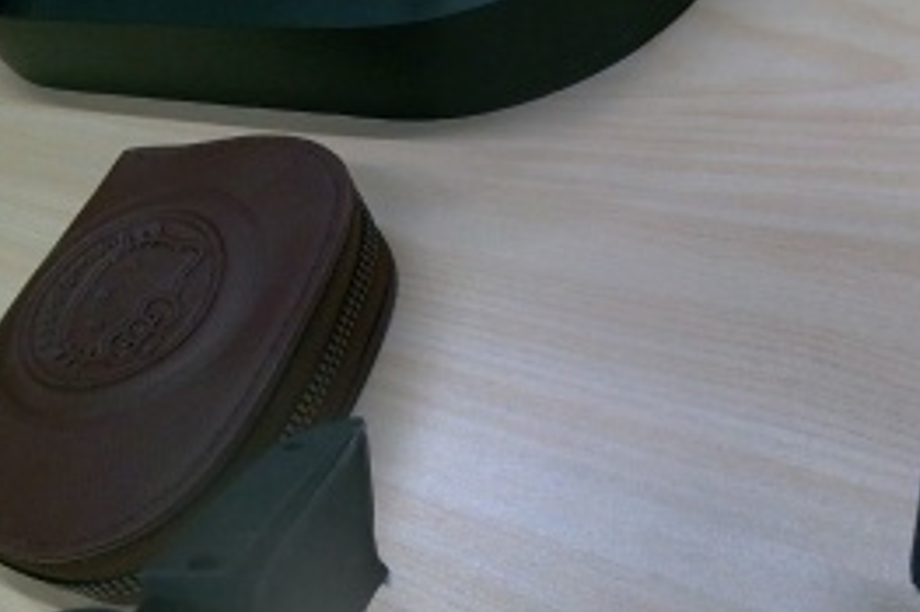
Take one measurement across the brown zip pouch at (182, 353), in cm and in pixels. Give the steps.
Physical span ≈ 10.5 cm
Edges: (21, 573), (330, 153)
Span in the image = √((330 − 21)² + (573 − 153)²) = 521 px
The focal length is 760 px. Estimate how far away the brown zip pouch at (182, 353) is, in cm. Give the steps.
Depth = focal length × physical span / span in the image = 760 × 10.5 / 521 = 15.3 cm
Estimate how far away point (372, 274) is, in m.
0.170
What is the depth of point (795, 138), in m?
0.176
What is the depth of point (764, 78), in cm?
18.7
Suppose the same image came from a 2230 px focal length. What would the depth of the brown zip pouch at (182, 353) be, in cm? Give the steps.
Depth = focal length × physical span / span in the image = 2230 × 10.5 / 521 = 44.9 cm
